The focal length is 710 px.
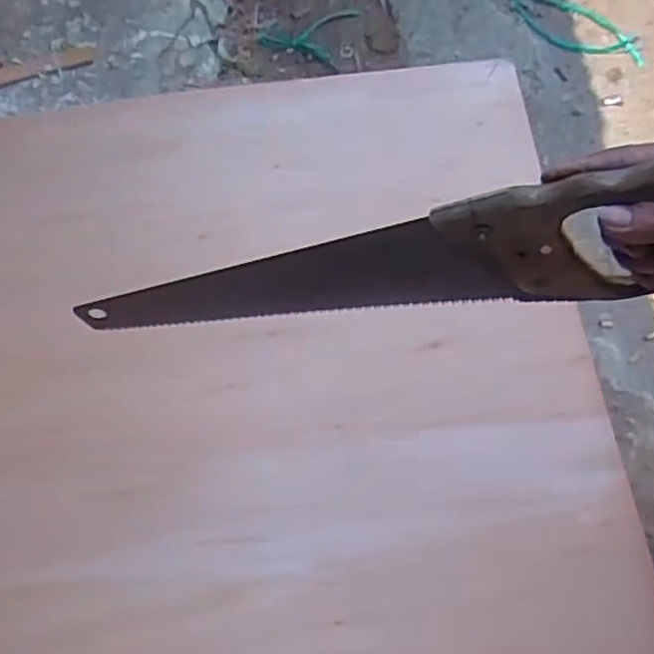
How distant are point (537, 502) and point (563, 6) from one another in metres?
1.311

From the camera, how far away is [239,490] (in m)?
0.747

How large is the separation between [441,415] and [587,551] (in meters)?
0.211

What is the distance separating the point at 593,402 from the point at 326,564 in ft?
1.148

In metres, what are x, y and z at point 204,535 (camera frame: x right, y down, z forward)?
(-0.127, 0.217, 0.726)

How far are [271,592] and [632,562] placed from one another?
38.2 cm

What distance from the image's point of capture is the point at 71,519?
28.62 inches

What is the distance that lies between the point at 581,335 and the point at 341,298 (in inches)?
14.31

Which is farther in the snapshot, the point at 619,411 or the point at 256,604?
the point at 619,411

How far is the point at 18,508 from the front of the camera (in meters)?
0.733

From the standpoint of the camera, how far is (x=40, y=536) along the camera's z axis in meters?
0.721

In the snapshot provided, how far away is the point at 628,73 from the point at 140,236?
1229mm

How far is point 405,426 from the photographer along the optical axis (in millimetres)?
777

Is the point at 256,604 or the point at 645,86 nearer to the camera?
the point at 256,604

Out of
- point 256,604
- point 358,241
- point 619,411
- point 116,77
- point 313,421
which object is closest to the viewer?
point 358,241

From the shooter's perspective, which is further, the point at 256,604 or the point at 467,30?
the point at 467,30

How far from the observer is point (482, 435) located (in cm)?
77.7

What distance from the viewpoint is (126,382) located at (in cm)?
78.3

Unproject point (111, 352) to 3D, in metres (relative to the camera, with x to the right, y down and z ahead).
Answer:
(-0.239, 0.029, 0.795)

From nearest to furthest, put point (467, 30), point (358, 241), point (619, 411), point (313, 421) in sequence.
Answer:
point (358, 241) → point (313, 421) → point (619, 411) → point (467, 30)

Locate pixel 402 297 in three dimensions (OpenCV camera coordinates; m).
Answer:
(0.061, -0.023, 0.576)

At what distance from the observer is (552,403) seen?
794 mm

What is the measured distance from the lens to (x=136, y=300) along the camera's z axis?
2.064 feet
